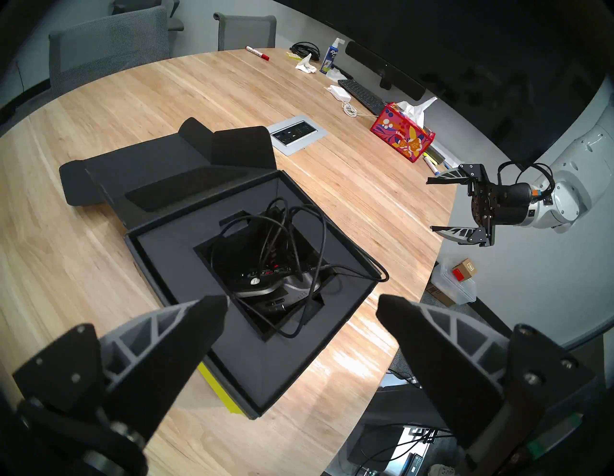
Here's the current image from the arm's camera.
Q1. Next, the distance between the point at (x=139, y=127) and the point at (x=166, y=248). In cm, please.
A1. I'd say 44.5 cm.

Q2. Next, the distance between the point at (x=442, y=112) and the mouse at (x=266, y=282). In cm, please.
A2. I'd say 134.0 cm.

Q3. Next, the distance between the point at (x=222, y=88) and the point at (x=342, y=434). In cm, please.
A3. I'd say 92.9 cm.

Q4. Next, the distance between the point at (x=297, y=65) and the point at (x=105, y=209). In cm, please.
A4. I'd say 110.6 cm.

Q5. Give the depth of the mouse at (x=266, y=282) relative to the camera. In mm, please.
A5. It's roughly 261 mm from the lens.

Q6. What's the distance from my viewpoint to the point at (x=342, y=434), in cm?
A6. It's 31.5 cm away.

